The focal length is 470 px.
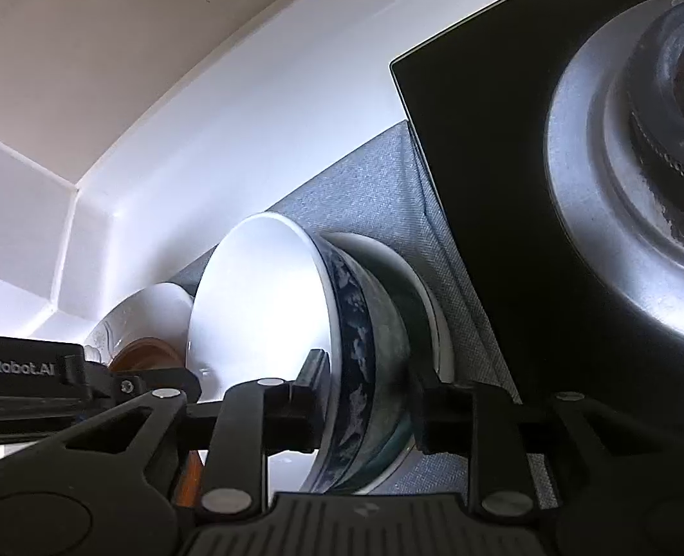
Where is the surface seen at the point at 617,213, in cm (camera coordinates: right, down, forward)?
(11.8, -2.6, 18.2)

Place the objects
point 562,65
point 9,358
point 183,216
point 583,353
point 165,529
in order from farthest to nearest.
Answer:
point 183,216
point 562,65
point 583,353
point 9,358
point 165,529

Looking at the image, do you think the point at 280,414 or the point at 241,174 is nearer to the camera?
the point at 280,414

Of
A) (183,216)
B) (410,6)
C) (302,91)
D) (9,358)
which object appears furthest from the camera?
(183,216)

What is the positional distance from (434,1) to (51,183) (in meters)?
0.431

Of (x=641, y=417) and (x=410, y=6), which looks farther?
(x=410, y=6)

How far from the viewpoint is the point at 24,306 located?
416 millimetres

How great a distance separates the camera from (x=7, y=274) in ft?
1.259

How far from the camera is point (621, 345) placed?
0.167 m

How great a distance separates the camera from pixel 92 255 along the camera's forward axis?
470mm

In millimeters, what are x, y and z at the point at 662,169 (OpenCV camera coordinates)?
(122, -40, 151)

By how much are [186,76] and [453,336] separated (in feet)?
1.087

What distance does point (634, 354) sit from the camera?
0.163 meters

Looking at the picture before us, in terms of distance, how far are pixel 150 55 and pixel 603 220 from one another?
376 millimetres

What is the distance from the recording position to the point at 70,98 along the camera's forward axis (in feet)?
1.261

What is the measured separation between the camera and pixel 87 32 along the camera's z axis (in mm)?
330

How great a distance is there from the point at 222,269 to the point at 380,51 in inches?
8.32

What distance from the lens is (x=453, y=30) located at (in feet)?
0.927

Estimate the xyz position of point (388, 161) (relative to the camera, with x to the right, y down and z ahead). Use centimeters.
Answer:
(2.7, -6.7, 26.9)

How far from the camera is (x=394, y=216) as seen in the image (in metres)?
0.256

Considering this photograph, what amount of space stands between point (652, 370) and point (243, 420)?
156mm

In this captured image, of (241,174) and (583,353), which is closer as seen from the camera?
(583,353)

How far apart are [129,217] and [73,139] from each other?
0.342 ft
